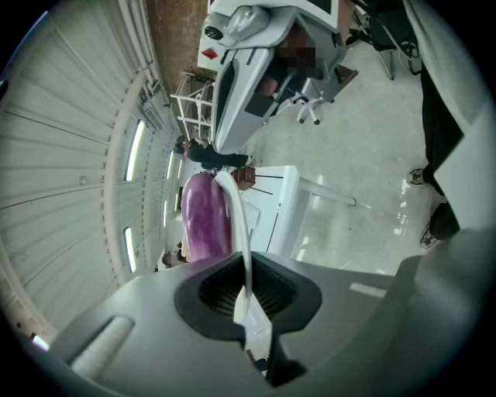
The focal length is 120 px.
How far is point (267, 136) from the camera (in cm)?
215.5
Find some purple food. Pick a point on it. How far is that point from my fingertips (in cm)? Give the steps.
Where the fingertips would meet: at (255, 251), depth ≈ 11.0 cm
Purple food: at (205, 222), depth ≈ 11.6 cm
Forward = object depth - fingertip depth = 11.6 - 11.0 = 0.6 cm
Right of the fingertips ≈ -5.1 cm
Down from the fingertips ≈ -2.7 cm
Distance = √(forward² + right² + down²) = √(0.6² + (-5.1)² + (-2.7)²) = 5.8 cm
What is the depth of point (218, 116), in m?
0.111
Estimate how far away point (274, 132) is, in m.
1.956
